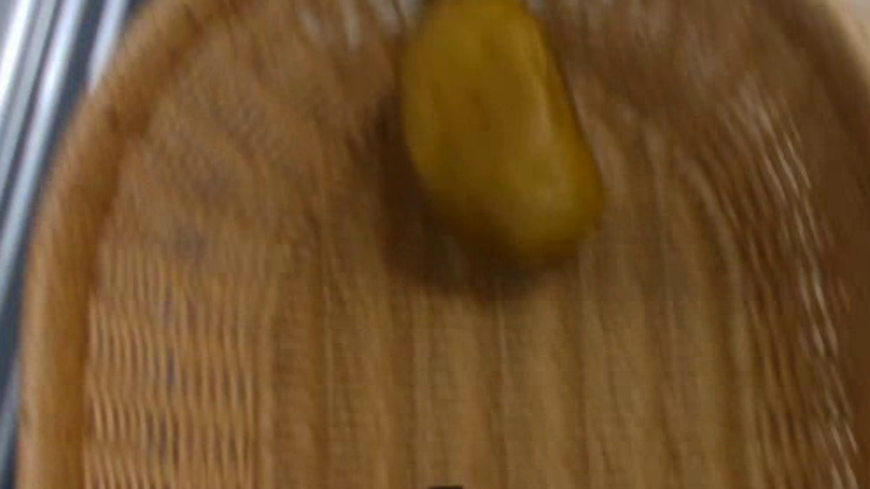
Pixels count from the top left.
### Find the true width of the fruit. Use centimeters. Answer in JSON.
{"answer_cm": 5.3}

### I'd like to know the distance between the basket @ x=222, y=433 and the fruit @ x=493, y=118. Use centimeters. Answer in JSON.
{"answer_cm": 14.0}

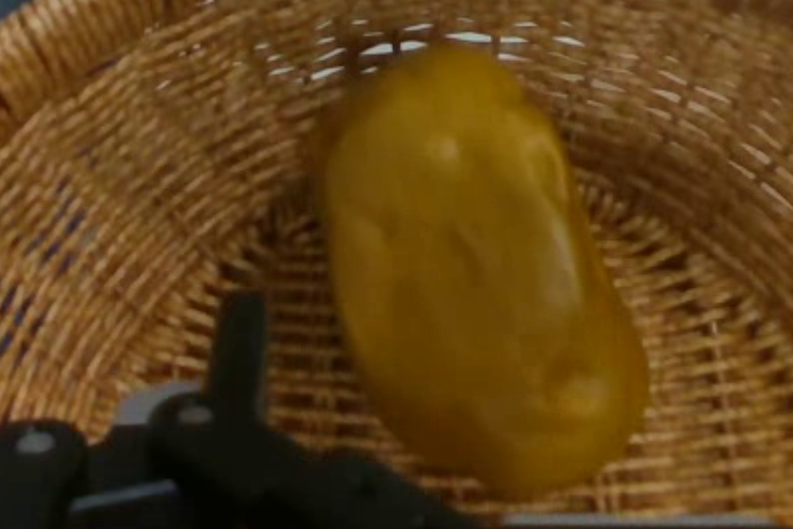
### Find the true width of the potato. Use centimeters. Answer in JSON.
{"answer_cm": 5.0}

